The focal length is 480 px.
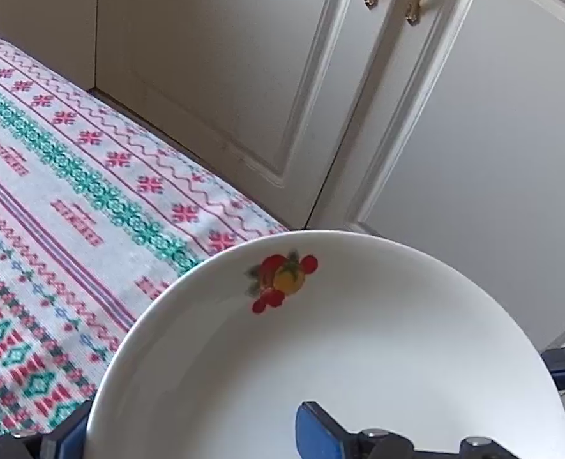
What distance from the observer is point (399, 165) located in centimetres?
73.6

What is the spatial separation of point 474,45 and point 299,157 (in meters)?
0.372

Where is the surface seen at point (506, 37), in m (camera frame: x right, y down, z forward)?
(0.296, -0.254, 0.535)

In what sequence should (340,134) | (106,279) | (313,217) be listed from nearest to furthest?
1. (106,279)
2. (340,134)
3. (313,217)

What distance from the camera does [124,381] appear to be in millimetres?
123

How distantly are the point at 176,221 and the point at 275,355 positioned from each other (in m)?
0.112

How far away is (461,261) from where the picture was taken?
0.745m

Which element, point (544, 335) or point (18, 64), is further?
point (544, 335)

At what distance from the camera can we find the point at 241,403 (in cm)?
15.2

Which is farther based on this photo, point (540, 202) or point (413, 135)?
point (413, 135)

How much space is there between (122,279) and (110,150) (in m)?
0.097

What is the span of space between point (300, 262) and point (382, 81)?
22.70 inches

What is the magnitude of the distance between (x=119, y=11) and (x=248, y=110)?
1.239 ft

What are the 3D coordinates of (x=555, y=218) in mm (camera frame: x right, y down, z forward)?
(396, -30, 606)

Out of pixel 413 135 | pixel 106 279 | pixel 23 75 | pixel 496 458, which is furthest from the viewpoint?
pixel 413 135

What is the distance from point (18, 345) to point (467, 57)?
0.618m

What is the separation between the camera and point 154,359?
0.444 feet

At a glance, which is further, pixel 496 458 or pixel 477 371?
pixel 477 371

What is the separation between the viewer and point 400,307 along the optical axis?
7.06 inches

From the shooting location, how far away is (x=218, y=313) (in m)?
0.156

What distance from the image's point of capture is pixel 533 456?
0.150 m

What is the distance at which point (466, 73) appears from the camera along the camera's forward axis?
596 millimetres

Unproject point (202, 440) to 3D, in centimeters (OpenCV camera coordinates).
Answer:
(-2.4, 6.7, 14.0)
